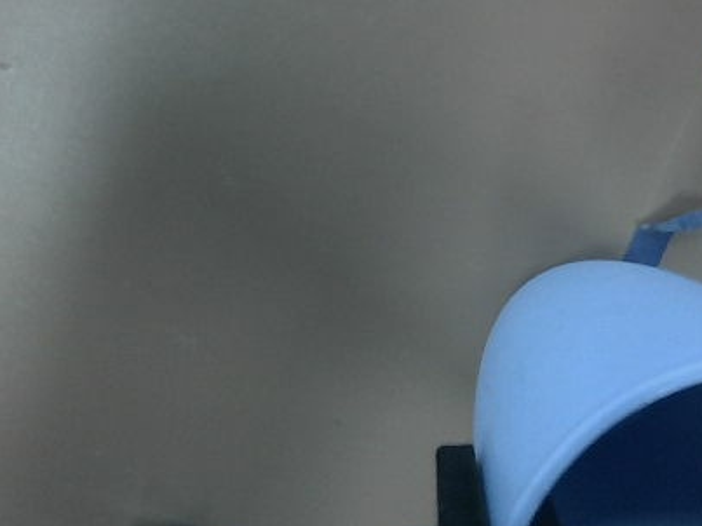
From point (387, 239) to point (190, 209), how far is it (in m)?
0.053

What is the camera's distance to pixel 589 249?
21.6 centimetres

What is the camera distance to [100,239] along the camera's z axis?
0.222m

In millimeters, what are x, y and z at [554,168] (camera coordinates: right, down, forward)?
(54, -25, 211)

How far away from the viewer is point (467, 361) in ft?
0.741

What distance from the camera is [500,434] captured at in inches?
5.85

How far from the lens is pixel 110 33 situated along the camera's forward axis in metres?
0.209

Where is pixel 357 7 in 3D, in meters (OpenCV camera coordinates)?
(0.002, -0.065, 0.204)

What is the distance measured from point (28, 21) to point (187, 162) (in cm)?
5.2

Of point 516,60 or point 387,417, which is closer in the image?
point 516,60

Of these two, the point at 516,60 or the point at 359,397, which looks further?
the point at 359,397

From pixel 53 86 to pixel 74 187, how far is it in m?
0.027

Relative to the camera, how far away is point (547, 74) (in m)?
0.205

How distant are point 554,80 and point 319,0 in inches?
2.53

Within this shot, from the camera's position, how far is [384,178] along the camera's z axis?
0.703 ft

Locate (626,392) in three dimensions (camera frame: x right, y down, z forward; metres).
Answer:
(0.041, 0.019, 0.119)

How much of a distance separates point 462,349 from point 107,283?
9.8 centimetres

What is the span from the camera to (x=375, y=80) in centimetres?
20.8

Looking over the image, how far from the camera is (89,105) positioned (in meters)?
0.213

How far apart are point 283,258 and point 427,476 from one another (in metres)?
0.076
